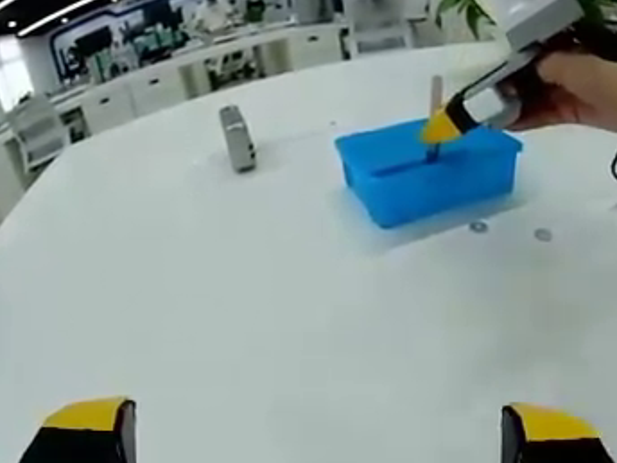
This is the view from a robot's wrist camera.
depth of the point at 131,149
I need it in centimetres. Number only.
72.7

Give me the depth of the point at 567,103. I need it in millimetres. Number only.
237

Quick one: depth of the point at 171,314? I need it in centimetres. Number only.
29.6

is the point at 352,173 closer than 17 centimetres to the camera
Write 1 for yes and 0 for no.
0

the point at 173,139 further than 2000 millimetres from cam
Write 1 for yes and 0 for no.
0

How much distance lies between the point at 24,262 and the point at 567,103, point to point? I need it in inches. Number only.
25.8

